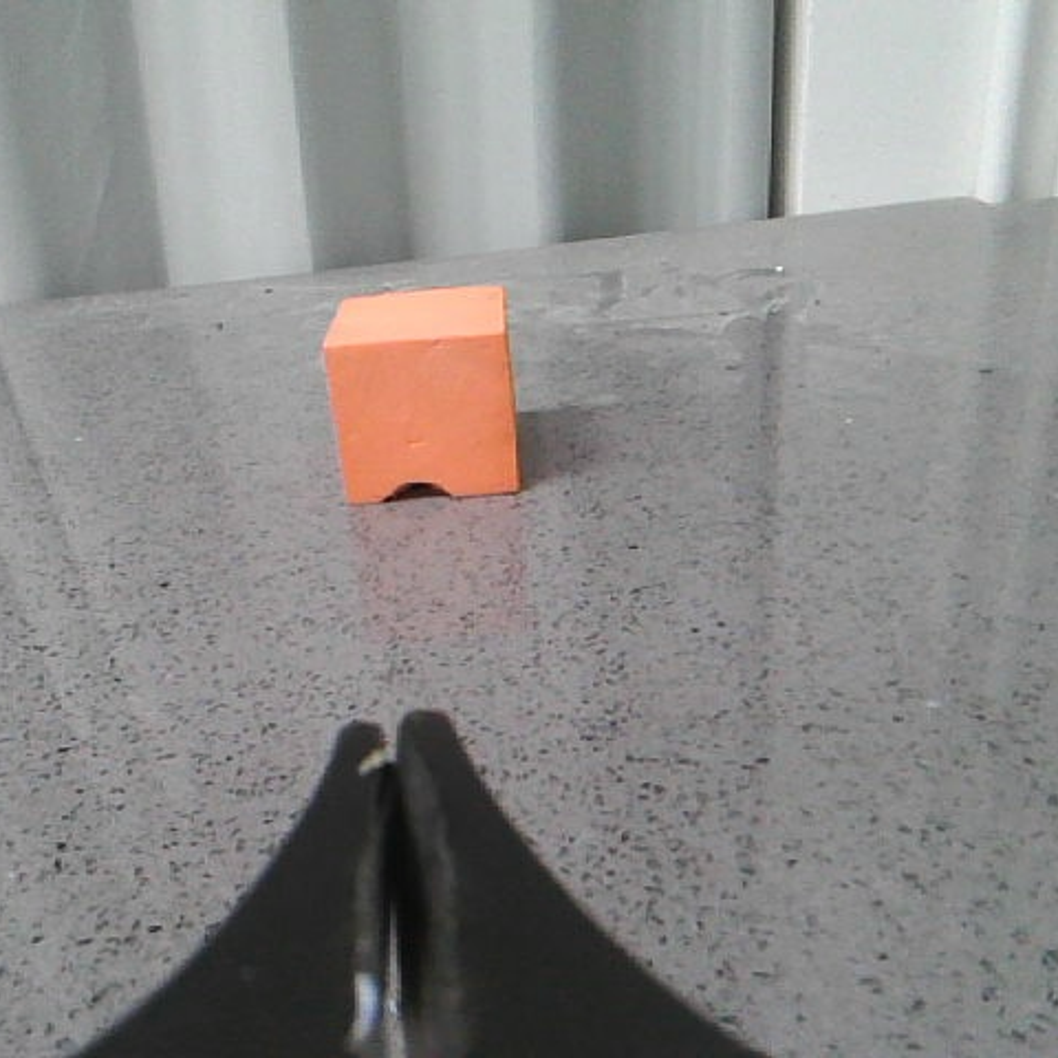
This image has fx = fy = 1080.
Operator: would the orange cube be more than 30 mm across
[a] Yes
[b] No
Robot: a
